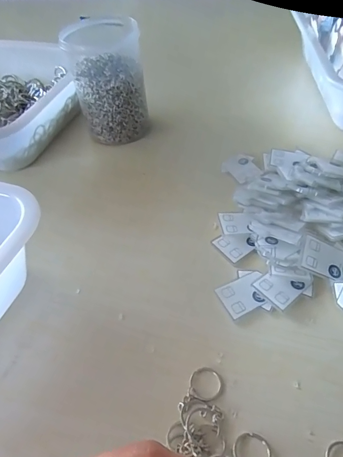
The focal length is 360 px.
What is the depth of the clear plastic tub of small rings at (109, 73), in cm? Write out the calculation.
Endpoints: (96, 17), (110, 145)
Physical span ≈ 16.8 cm
Span in the image = √((110 - 96)² + (145 - 17)²) = 129 px
Distance from the camera = focal length × physical span / span in the image = 360 × 16.8 / 129 = 46.9 cm
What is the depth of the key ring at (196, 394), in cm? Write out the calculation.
Endpoints: (189, 384), (223, 384)
Physical span ≈ 2.6 cm
Span in the image = 223 - 189 = 34 px
Distance from the camera = focal length × physical span / span in the image = 360 × 2.6 / 34 = 27.5 cm
